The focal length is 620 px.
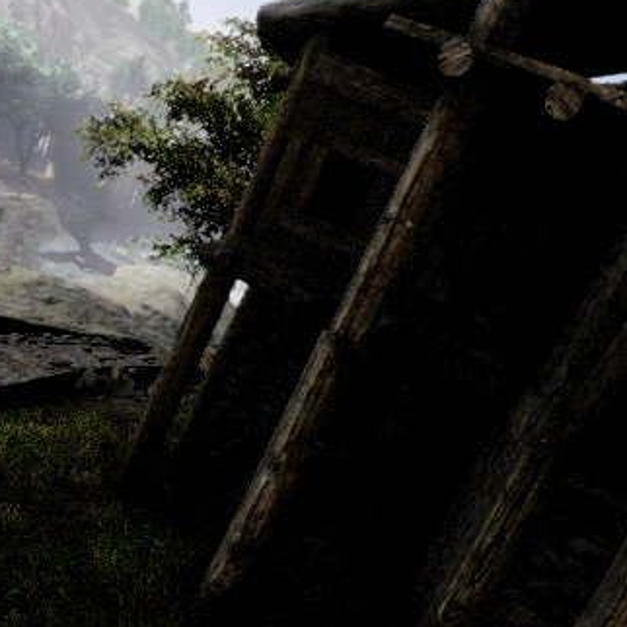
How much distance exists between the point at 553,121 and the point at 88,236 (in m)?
60.5

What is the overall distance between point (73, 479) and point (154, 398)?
2.02m

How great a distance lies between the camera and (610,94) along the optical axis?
525 cm

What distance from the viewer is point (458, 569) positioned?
5.72m

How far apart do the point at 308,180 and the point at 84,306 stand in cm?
1559

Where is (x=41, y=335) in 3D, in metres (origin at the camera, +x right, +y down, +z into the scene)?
(-7.53, 0.77, 18.62)

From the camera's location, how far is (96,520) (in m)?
8.38

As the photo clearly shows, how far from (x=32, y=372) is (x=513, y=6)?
1286 cm

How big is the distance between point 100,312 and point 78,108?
49.6m

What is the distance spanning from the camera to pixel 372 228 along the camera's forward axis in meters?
8.62

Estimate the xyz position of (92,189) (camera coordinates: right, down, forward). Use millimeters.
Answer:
(-23186, -12719, 72077)

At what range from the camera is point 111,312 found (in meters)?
23.4

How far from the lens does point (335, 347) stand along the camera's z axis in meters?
6.15

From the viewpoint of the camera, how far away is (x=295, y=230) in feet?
29.2

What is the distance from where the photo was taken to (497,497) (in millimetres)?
5606

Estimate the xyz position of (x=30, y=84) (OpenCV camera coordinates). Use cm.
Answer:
(-2284, -1835, 5681)

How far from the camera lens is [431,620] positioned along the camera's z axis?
580 cm
